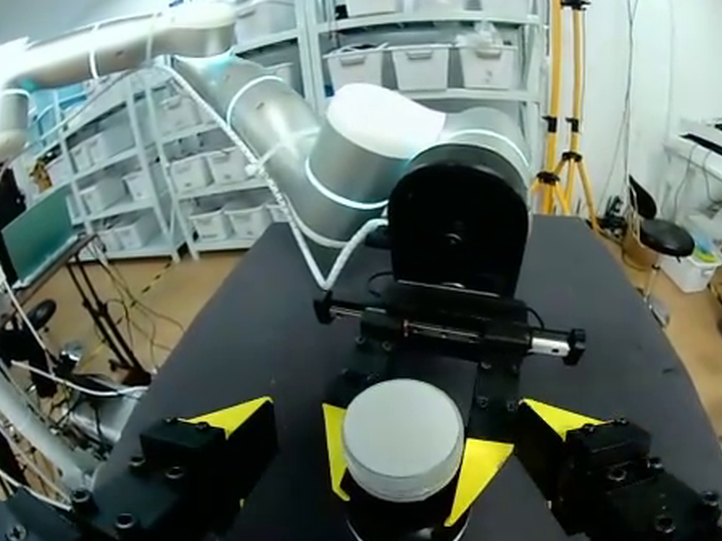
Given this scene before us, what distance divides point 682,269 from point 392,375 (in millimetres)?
2287

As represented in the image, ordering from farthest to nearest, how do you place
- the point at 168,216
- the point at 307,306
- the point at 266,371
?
1. the point at 168,216
2. the point at 307,306
3. the point at 266,371

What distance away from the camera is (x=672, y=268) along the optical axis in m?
1.464

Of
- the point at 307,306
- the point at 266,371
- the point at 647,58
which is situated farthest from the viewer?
the point at 647,58

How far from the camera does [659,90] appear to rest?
1.427m

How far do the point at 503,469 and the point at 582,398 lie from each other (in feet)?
0.392

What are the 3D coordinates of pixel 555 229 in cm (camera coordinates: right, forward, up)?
(37.5, 58.3, 8.5)

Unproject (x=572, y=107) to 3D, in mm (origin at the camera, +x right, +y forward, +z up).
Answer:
(1172, 1498, 962)

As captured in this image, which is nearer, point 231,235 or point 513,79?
point 513,79

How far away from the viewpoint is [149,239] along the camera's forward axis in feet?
8.372

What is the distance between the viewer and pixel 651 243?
108.5 cm

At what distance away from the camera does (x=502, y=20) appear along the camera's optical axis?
48.21 inches

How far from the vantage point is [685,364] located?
0.987 metres

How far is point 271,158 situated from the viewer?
383 millimetres

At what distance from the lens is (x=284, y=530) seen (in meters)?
0.221

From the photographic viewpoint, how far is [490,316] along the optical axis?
160 mm

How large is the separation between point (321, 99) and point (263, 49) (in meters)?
0.543

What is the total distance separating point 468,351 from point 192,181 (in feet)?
7.818

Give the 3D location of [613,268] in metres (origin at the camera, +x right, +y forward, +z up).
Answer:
(0.415, 0.451, 0.009)

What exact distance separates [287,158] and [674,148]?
2.396 metres

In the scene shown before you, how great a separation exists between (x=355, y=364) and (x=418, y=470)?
74 mm

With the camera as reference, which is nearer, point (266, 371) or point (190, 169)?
point (266, 371)

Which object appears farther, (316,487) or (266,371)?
(266,371)
